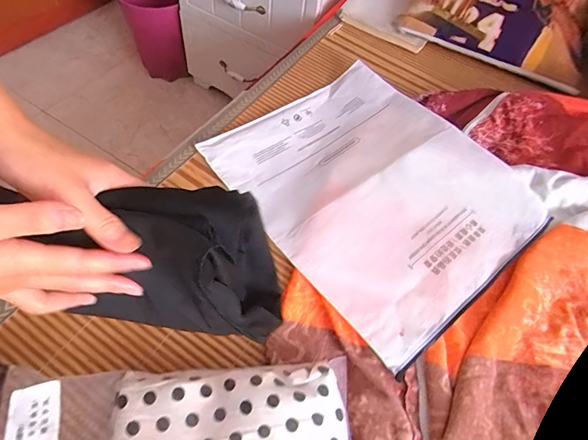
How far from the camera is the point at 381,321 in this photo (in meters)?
0.45

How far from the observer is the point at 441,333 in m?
0.46

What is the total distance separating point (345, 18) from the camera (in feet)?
2.73

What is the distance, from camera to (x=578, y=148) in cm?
61.3

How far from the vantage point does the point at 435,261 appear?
0.49m

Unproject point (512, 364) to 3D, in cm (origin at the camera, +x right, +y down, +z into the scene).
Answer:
(25.9, 17.1, 45.8)

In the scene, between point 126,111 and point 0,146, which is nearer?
point 0,146

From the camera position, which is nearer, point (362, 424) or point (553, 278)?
point (362, 424)

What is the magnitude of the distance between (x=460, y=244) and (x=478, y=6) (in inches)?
20.49

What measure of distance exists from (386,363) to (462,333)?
0.344ft

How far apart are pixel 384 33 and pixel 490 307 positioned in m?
0.59

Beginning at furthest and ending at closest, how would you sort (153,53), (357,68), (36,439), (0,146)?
(153,53) → (357,68) → (36,439) → (0,146)

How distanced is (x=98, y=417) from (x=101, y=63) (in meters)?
1.24

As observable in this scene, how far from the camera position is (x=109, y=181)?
293 mm

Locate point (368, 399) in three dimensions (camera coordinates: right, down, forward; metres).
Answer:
(0.079, 0.191, 0.411)

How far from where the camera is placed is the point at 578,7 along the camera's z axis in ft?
2.40

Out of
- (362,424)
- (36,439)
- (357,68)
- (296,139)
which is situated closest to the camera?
(36,439)

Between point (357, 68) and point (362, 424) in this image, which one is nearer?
point (362, 424)

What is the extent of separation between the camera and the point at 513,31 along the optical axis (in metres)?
0.74

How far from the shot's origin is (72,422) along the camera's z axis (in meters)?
0.39

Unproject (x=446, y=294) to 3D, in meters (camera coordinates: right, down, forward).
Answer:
(0.185, 0.091, 0.473)

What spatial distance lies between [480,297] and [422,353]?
0.11 meters

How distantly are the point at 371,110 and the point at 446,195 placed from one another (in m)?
0.21
